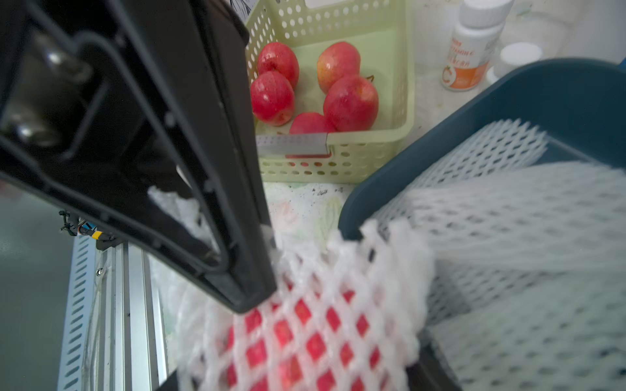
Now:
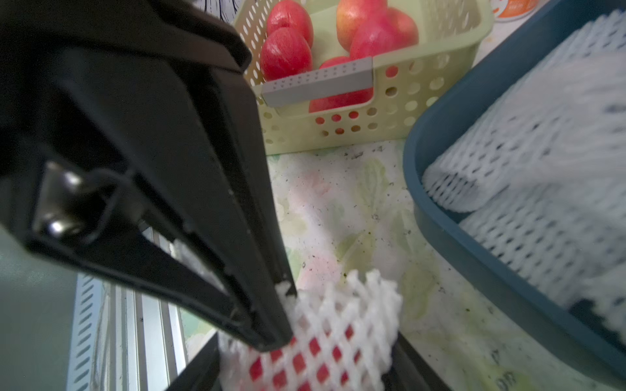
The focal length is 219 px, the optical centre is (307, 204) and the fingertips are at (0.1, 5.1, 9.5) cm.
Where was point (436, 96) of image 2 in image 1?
[379, 163]
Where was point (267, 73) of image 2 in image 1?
[255, 108]
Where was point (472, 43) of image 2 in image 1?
[396, 139]
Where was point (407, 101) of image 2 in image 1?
[359, 161]
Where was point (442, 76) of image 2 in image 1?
[382, 151]
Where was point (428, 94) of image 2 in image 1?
[374, 160]
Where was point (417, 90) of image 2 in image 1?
[365, 156]
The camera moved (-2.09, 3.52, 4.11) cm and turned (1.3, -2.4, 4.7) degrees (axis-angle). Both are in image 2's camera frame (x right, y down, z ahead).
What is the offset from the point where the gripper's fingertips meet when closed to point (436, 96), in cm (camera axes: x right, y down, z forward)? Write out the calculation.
In image 1: (379, 163)
Lens distortion: small
Corrected for the turn = (379, 163) rotated by (-1.3, 2.4, -4.7) degrees = (386, 161)
Disparity in y = 161 - 96 = 65 px
Pixels from centre = 161 - 204 = -43 px
Depth = (focal length * move down - pixels from centre * move ahead) / disparity = (219 * 3.52 - (-43) * 4.11) / 65 = (770.88 - (-176.73)) / 65 = 947.61 / 65 = 14.6 cm
Right of the camera ≈ 8.6 cm
Down from the camera ≈ -6.7 cm
Offset = (right, down, depth) - fingertips = (8.6, -6.7, 14.6) - (0.1, 5.1, 9.5) = (8.5, -11.8, 5.1) cm
Between the fingers? no
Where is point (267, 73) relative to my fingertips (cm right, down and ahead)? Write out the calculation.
In image 1: (255, 108)
Lens distortion: small
Corrected for the turn = (255, 108) rotated by (-1.3, 2.4, -4.7) degrees = (258, 119)
Disparity in y = 119 - 73 = 46 px
Pixels from centre = 119 - 204 = -85 px
Depth = (focal length * move down - pixels from centre * move ahead) / disparity = (219 * 3.52 - (-85) * 4.11) / 46 = (770.88 - (-349.35)) / 46 = 1120.23 / 46 = 24.4 cm
Right of the camera ≈ -4.4 cm
Down from the camera ≈ -13.6 cm
Offset = (right, down, depth) - fingertips = (-4.4, -13.6, 24.4) - (0.1, 5.1, 9.5) = (-4.5, -18.7, 14.9) cm
Between the fingers? no
